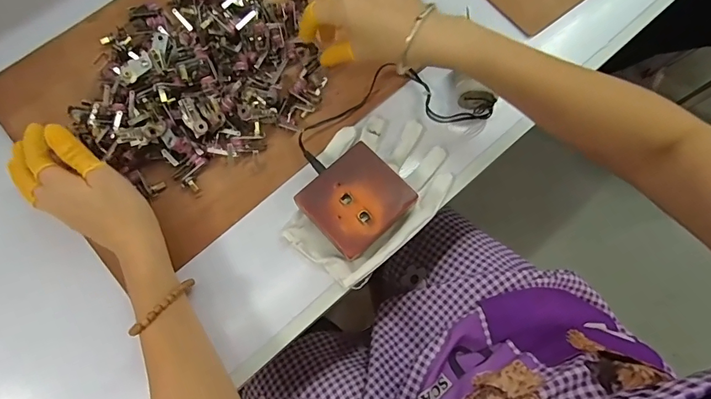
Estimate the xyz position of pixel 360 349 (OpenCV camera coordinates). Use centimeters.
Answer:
(0.6, 19.3, 55.5)

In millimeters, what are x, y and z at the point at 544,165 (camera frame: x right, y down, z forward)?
(328, -59, 752)

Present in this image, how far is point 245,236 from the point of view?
411 mm

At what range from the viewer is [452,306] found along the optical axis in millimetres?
509

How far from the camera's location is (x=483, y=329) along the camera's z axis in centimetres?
46.8

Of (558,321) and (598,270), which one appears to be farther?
(598,270)

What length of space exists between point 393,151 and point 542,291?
0.239 meters

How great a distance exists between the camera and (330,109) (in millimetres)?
442

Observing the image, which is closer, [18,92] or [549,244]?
[18,92]

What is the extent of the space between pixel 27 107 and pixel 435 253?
47.9 centimetres

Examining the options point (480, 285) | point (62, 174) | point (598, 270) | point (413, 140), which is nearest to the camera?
point (62, 174)

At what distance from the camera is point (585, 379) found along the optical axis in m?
0.352

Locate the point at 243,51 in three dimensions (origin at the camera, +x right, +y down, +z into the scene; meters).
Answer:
(-0.115, -0.152, 0.445)

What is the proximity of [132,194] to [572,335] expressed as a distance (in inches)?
16.56

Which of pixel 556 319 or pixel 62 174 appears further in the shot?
pixel 556 319

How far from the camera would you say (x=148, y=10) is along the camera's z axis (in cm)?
46.6

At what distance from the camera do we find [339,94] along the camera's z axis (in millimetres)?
451

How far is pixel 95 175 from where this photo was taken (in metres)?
0.359

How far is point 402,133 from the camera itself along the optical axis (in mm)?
436

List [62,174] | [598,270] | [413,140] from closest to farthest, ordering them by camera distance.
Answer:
[62,174] → [413,140] → [598,270]

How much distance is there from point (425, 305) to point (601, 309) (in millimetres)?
210

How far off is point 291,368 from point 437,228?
25.5 cm

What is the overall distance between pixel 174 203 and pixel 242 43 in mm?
176
